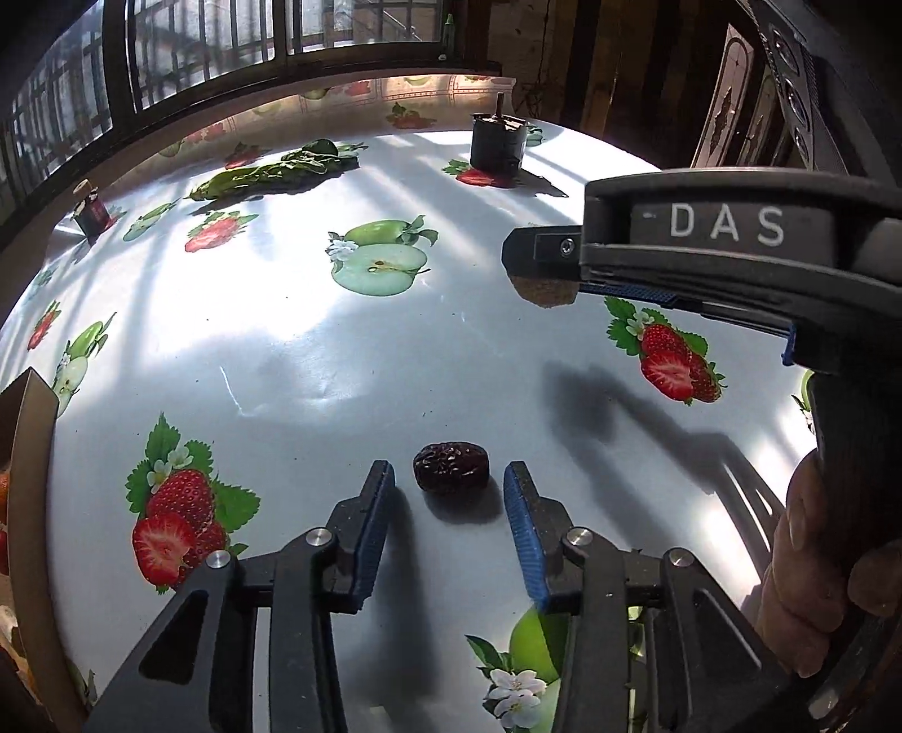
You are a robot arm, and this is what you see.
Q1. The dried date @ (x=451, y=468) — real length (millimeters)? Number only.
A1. 26

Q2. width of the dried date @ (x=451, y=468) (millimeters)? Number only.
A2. 18

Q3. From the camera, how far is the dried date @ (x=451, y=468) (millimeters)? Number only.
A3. 116

